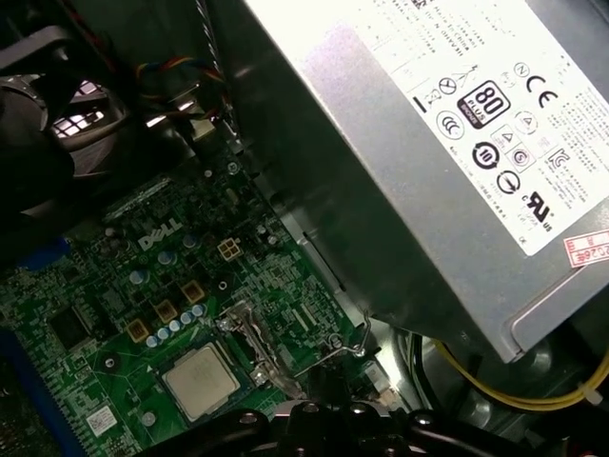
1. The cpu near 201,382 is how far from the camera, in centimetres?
~20.5 cm
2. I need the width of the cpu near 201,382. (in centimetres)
~3.3 cm
